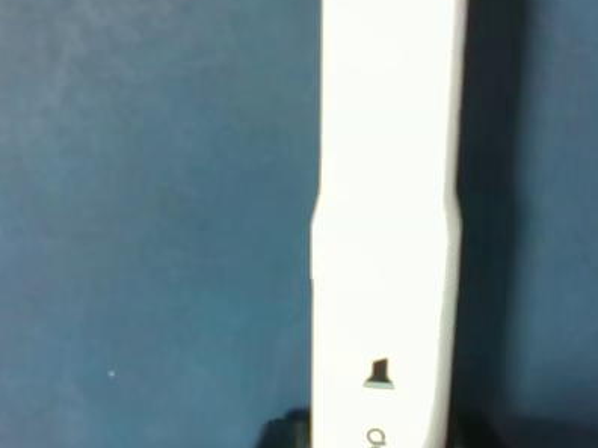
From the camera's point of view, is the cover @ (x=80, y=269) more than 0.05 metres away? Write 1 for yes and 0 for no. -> 1
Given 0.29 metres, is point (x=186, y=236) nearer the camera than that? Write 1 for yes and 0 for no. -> 1
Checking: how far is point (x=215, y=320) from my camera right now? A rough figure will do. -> 0.12 metres
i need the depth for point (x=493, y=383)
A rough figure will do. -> 0.12 metres
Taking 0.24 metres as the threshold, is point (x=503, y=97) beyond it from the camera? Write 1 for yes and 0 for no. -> 0
